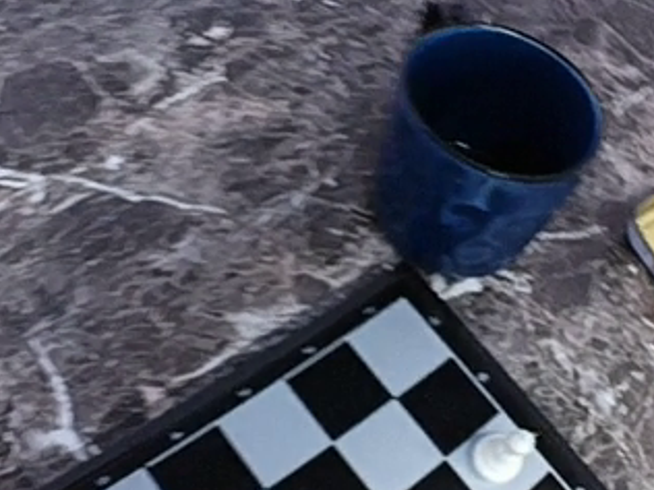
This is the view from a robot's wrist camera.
Question: As seen in the photo, which lies farther from the camera: the surface at (642,27) or the surface at (265,271)?
[a] the surface at (265,271) [b] the surface at (642,27)
Answer: b

Question: Could you work out the distance between the surface at (265,271) and the surface at (570,466)?
[a] 16 cm [b] 8 cm
Answer: a

Question: Is the surface at (330,486) more in the foreground than the surface at (650,50)?
[a] No [b] Yes
Answer: b

Question: Let me know the depth of the surface at (129,377).
[a] 16 cm [b] 50 cm [c] 87 cm [d] 29 cm
Answer: d

Question: What depth does the camera see the surface at (570,466) at?
[a] 50 cm [b] 27 cm
Answer: b

Question: Estimate, in the real 3D scene, the distance from the surface at (187,304) to the surface at (129,377).
[a] 4 cm [b] 2 cm
Answer: a

Question: Depth estimate for the surface at (187,304), please.
[a] 31 cm [b] 133 cm [c] 277 cm [d] 64 cm
Answer: a

Question: For the log: distance between the surface at (330,486) and the surface at (642,27)?
[a] 63 cm [b] 39 cm [c] 15 cm [d] 24 cm
Answer: b

